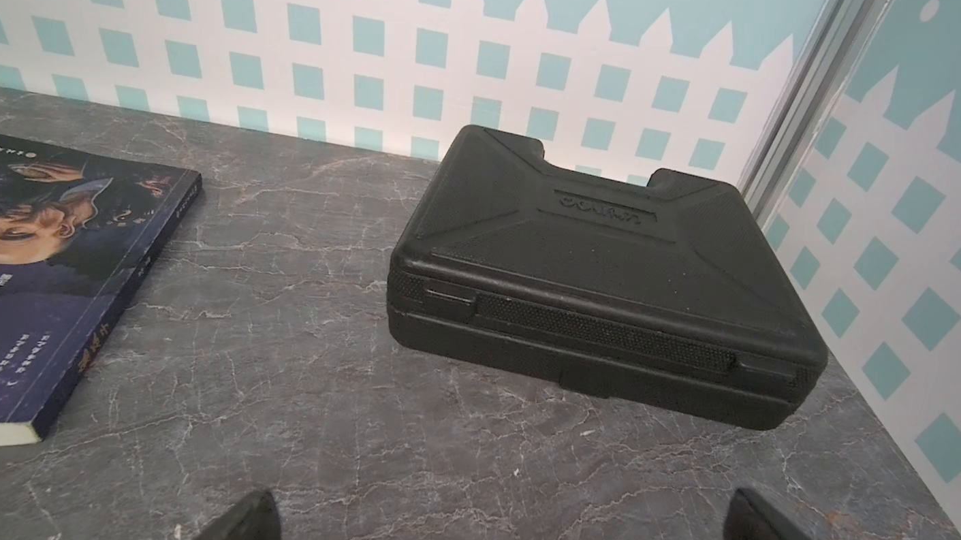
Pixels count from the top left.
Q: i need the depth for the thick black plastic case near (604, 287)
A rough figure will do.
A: 9 inches.
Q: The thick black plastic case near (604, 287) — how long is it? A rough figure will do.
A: 9 inches.
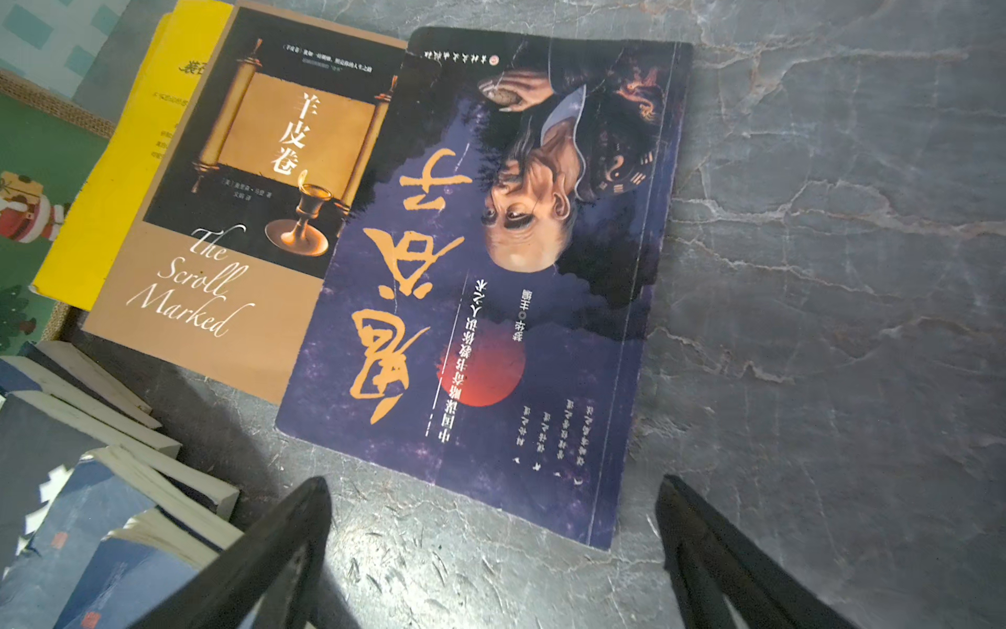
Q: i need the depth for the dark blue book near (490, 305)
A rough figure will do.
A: 6 inches.
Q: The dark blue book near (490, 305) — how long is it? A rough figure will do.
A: 8 inches.
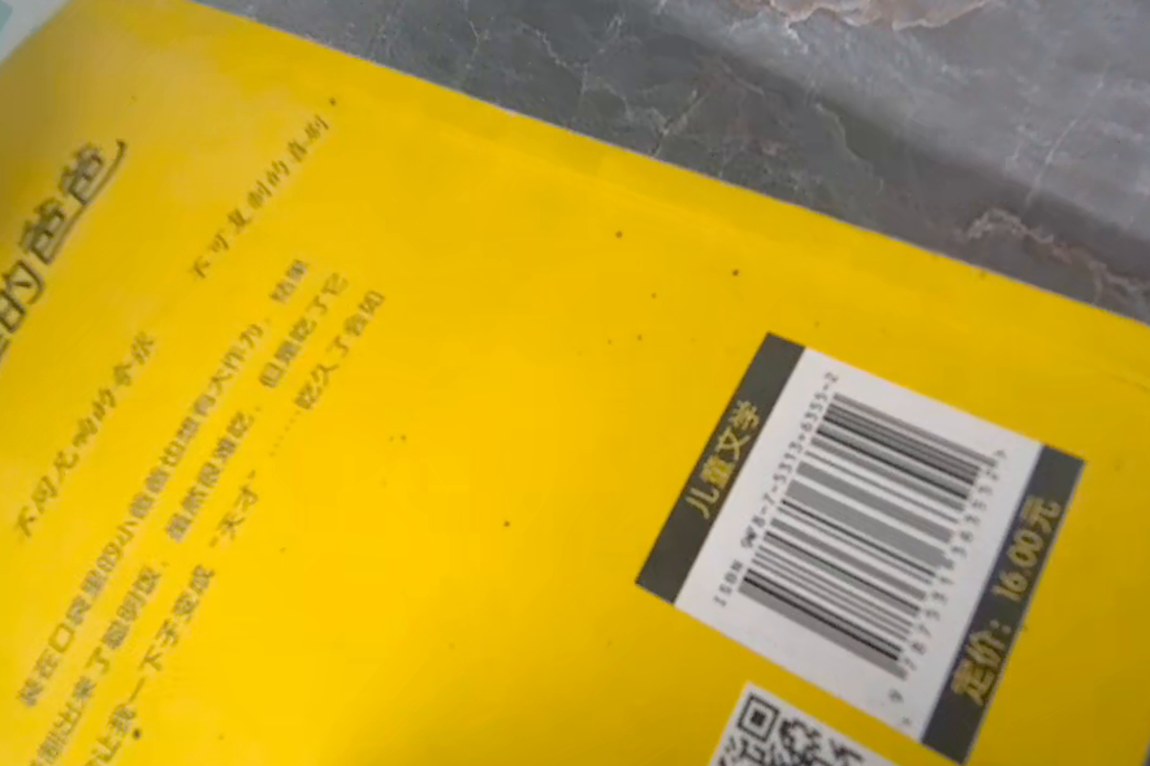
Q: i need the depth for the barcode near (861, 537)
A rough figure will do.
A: 4 inches.
